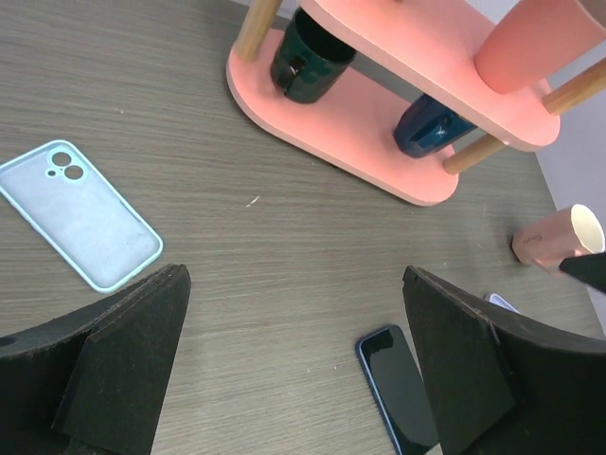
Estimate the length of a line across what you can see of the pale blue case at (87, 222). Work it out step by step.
Actual size ≈ 15.2 cm
Edge pixels: (23, 155), (137, 273)
Size in the image = sqrt((137 - 23)^2 + (273 - 155)^2) = 164 px
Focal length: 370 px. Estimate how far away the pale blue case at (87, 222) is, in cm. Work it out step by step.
Depth = focal length * actual size / size in the image = 370 * 15.2 / 164 = 34.3 cm
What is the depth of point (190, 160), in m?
0.426
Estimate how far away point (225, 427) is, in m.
0.347
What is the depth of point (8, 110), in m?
0.357
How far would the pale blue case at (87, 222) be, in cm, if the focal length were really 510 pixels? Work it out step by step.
Depth = focal length * actual size / size in the image = 510 * 15.2 / 164 = 47.3 cm
